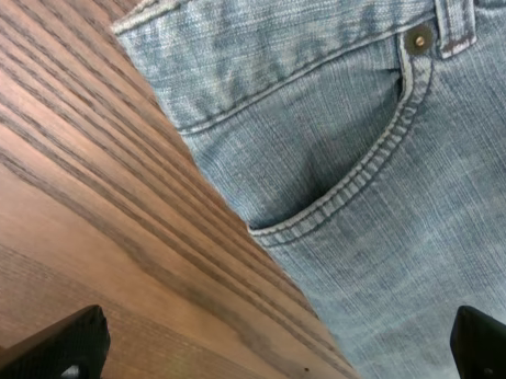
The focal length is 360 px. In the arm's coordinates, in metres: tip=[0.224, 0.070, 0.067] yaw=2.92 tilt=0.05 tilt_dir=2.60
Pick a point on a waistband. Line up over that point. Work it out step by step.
Waistband: pixel (217, 50)
Spot straight below the gripper: (273, 202)
Offset right in the image ≈ -0.019 m
Offset up in the image ≈ 0.063 m
Image right, in the arm's axes = (cos(yaw), sin(yaw)) = (cos(2.92), sin(2.92)) = (-0.976, 0.220)
Image up, in the arm's axes = (-sin(yaw), cos(yaw)) = (-0.220, -0.976)
Move = offset right × image right + offset up × image up = -0.019 × (-0.976, 0.220) + 0.063 × (-0.220, -0.976) = (0.005, -0.066) m
Goal = tip + move = (0.224, 0.070) + (0.005, -0.066) = (0.229, 0.004) m
Distance to move = √(0.005² + (-0.066)²) = 0.066 m
Lined up before moving (within 0.02 m)? 0.066 ≥ 0.02, so no
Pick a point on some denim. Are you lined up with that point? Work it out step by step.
Denim: pixel (419, 170)
Spot straight below the gripper: (273, 202)
Offset right in the image ≈ 0.064 m
Offset up in the image ≈ 0.015 m
Image right, in the arm's axes = (cos(yaw), sin(yaw)) = (cos(2.92), sin(2.92)) = (-0.976, 0.220)
Image up, in the arm's axes = (-sin(yaw), cos(yaw)) = (-0.220, -0.976)
Move = offset right × image right + offset up × image up = 0.064 × (-0.976, 0.220) + 0.015 × (-0.220, -0.976) = (-0.066, -0.001) m
Goal = tip + move = (0.224, 0.070) + (-0.066, -0.001) = (0.158, 0.069) m
Distance to move = √((-0.066)² + (-0.001)²) = 0.066 m
Lined up (within 0.02 m)? 0.066 ≥ 0.02, so no
